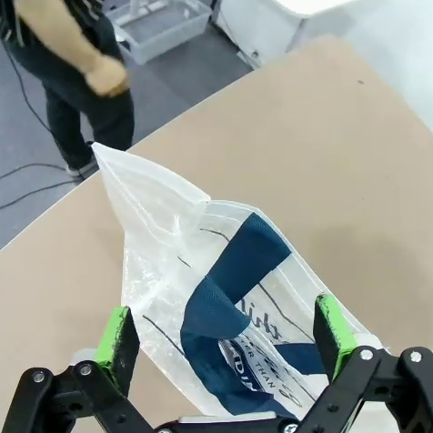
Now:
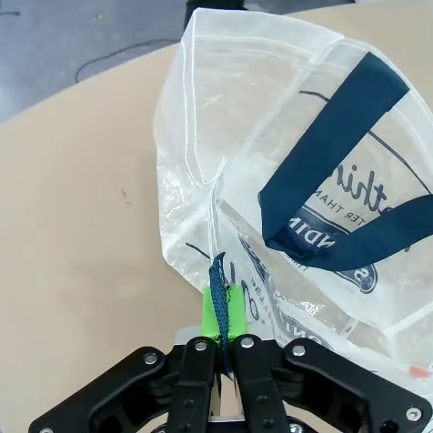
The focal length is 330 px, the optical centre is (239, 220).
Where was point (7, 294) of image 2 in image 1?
out of view
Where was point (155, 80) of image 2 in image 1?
[17, 276]
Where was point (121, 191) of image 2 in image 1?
hidden
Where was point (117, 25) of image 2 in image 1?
[9, 136]
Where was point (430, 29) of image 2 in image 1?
[284, 97]
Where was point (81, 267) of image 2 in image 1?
out of view
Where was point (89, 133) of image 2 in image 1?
out of view
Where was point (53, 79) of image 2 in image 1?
out of view
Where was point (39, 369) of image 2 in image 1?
out of view
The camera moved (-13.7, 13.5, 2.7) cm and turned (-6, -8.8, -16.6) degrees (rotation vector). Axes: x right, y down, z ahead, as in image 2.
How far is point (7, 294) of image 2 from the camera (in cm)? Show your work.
Same point in image 1: out of view, so can't triangulate
Depth ≈ 33.0 cm
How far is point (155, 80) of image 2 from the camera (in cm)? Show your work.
Same point in image 1: (17, 276)
Lens distortion: too large to triangulate
Depth ≈ 39.2 cm
